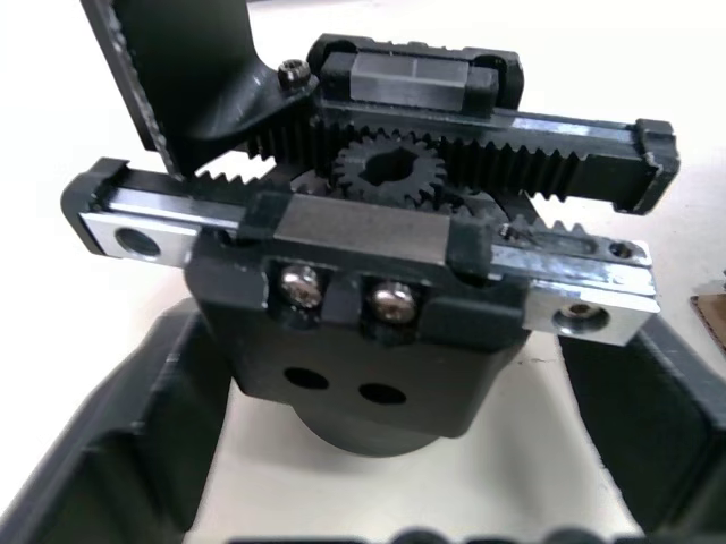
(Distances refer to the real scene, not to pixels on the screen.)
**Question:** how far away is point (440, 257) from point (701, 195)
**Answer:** Best guess: 0.135 meters.

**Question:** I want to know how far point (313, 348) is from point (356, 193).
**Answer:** 0.023 meters or so.

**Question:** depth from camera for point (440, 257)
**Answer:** It's roughly 0.056 meters from the lens.

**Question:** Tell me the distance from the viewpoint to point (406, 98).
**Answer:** Somewhere near 0.077 meters.

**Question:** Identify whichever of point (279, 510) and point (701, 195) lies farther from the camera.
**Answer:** Point (701, 195) is the farther one.

